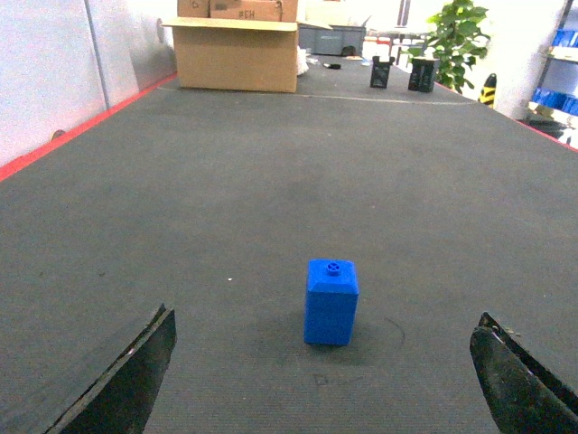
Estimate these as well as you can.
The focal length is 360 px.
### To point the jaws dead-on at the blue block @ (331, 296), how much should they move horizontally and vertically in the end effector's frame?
right: 0.9 inches / down: 5.7 inches

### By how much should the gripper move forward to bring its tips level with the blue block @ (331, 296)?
6.5 inches

